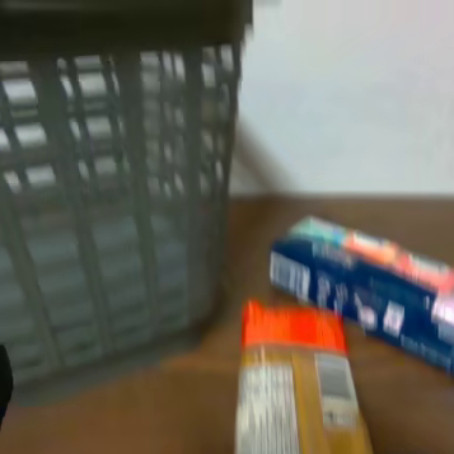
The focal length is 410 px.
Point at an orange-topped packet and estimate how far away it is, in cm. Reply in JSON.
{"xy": [298, 377], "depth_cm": 29.2}
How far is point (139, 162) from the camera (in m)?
0.232
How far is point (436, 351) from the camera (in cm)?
32.5
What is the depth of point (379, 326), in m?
0.355
